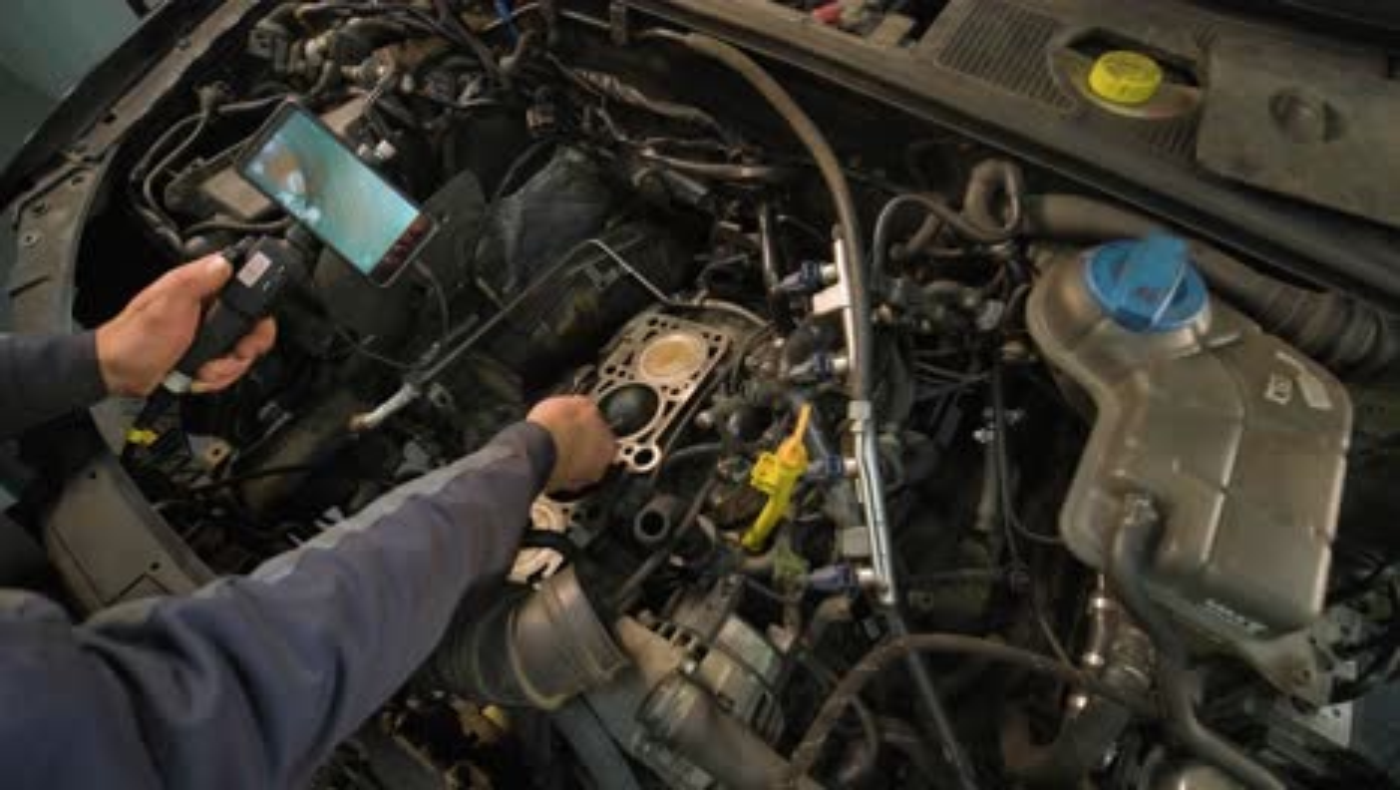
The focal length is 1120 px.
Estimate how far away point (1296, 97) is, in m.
0.731
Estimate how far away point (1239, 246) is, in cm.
70.6
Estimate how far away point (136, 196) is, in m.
0.938
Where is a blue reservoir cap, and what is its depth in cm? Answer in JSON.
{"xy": [1147, 282], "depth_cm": 63.5}
